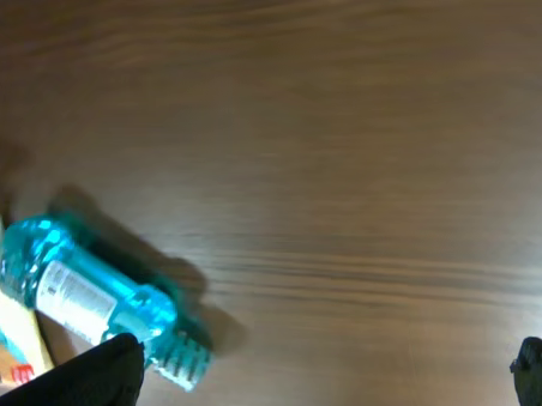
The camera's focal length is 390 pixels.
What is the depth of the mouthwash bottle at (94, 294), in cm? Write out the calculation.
Physical span ≈ 17.5 cm
Endpoints: (3, 239), (207, 362)
Apparent span = √((207 - 3)² + (362 - 239)²) = 238 px
Depth = focal length × physical span / apparent span = 390 × 17.5 / 238 = 28.7 cm
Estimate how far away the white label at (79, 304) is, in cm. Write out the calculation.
Physical span ≈ 5.7 cm
Endpoints: (41, 281), (107, 322)
Apparent span = √((107 - 41)² + (322 - 281)²) = 78 px
Depth = focal length × physical span / apparent span = 390 × 5.7 / 78 = 28.5 cm
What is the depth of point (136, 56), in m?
0.234
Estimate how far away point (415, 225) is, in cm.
23.1
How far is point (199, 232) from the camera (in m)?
0.271
